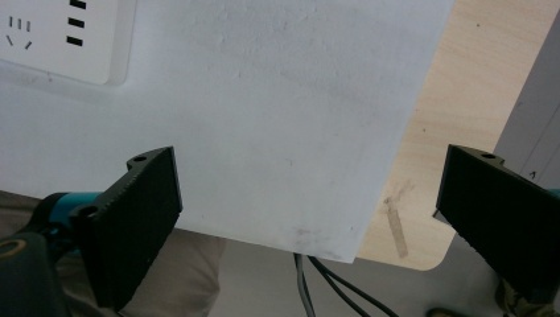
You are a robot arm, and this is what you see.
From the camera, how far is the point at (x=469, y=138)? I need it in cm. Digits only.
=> 31.5
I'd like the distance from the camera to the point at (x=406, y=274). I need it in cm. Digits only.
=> 111.7
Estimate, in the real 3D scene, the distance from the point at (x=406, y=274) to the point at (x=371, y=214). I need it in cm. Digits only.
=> 97.9
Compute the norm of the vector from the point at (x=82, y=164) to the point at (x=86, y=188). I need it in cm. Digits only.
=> 2.5
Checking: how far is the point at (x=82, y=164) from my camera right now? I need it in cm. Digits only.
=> 28.1
